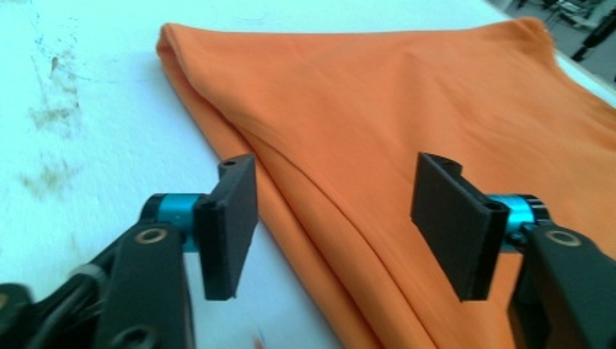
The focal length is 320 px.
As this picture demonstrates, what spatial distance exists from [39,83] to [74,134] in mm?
38

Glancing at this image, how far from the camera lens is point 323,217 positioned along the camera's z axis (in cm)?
13.2

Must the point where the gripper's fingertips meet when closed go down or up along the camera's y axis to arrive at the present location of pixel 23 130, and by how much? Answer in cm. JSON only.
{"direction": "up", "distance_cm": 2.7}

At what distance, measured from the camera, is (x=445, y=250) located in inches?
3.50

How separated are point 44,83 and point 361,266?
17.4 centimetres

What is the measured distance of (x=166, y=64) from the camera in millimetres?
183

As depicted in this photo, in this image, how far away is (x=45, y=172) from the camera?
0.128 metres

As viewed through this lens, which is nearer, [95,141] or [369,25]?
[95,141]

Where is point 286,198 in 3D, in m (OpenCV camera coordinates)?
(-0.010, 0.011, 0.146)

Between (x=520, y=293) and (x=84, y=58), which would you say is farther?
(x=84, y=58)

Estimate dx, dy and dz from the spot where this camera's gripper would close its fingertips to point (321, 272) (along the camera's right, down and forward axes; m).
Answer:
(-0.004, 0.030, 0.006)

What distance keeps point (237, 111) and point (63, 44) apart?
0.361ft

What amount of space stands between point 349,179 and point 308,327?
0.255 feet

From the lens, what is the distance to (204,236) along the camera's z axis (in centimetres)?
7.4

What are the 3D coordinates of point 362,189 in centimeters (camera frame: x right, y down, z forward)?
(2.9, 0.8, 17.0)

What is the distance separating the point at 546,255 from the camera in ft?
0.209

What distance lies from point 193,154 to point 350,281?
0.318 ft

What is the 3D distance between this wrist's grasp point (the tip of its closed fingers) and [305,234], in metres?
0.028

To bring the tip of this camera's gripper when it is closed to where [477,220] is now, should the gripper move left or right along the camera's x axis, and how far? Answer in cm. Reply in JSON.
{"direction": "right", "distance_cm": 3.1}

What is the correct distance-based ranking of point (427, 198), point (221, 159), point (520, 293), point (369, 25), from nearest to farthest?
point (520, 293), point (427, 198), point (221, 159), point (369, 25)

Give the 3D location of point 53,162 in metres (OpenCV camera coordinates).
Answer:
(-0.108, -0.005, 0.132)

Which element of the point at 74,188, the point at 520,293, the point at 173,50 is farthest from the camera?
the point at 173,50

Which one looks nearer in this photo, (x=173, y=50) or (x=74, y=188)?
(x=74, y=188)

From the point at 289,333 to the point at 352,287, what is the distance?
0.032 metres

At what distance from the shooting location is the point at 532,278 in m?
0.066

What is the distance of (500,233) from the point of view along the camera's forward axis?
0.240ft

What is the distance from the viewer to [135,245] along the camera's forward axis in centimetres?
6.6
